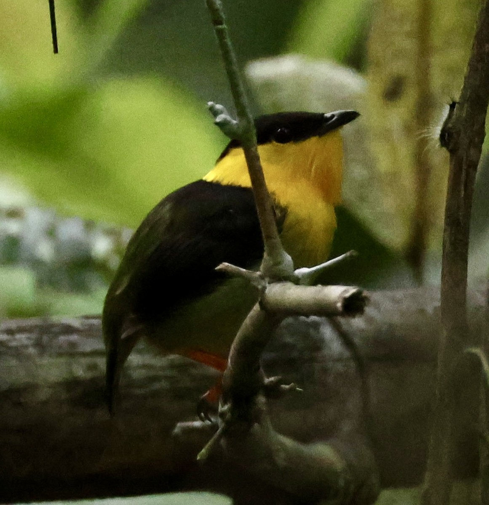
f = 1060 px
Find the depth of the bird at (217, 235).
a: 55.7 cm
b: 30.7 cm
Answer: b: 30.7 cm
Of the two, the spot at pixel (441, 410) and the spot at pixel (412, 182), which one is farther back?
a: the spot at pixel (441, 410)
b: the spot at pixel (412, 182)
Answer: b: the spot at pixel (412, 182)
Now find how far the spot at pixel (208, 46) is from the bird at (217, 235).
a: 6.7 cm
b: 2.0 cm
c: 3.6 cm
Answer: a: 6.7 cm
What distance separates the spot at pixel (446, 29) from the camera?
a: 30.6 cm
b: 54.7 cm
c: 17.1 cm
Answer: a: 30.6 cm
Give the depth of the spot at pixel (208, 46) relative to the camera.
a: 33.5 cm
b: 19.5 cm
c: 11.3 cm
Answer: a: 33.5 cm
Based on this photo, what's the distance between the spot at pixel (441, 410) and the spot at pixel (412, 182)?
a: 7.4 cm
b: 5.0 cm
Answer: a: 7.4 cm
